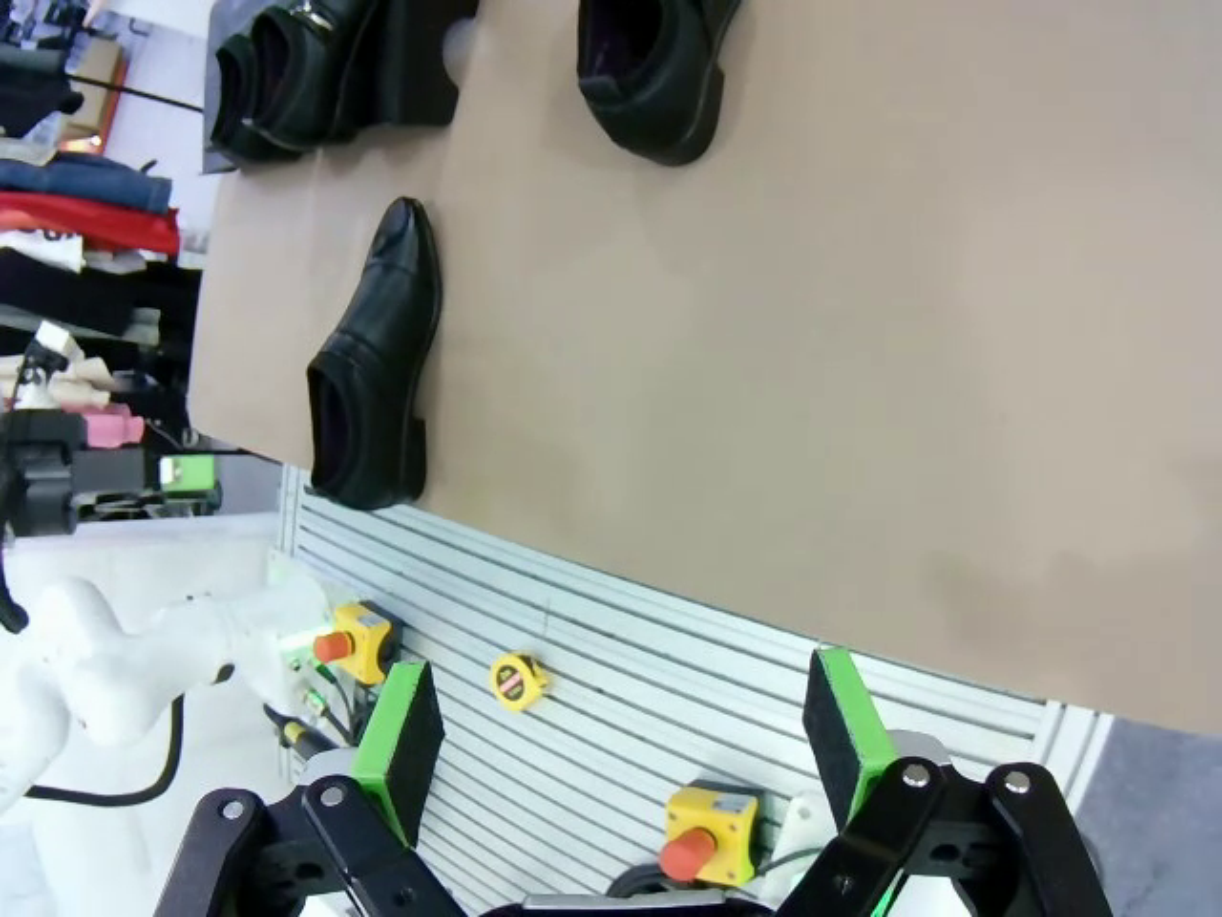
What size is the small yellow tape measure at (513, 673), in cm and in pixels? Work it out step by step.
Actual size ≈ 5.4 cm
Opposite edges: (503, 658), (531, 701)
Size in pixels = √((531 − 503)² + (701 − 658)²) = 51 px
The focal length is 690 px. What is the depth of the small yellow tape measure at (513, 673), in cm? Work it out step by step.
Depth = focal length × actual size / size in pixels = 690 × 5.4 / 51 = 73.1 cm
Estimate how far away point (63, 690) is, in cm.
56.0
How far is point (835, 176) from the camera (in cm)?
38.9
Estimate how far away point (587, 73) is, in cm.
36.7
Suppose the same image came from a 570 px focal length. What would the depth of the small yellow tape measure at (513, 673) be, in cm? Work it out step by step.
Depth = focal length × actual size / size in pixels = 570 × 5.4 / 51 = 60.4 cm
